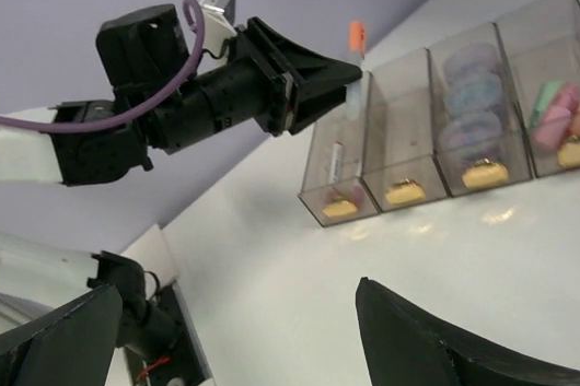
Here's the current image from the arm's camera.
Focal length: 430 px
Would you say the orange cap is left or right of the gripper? Right
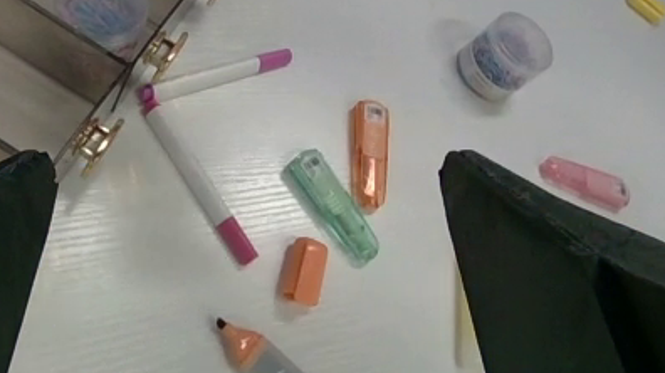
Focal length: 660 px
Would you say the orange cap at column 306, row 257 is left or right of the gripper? Right
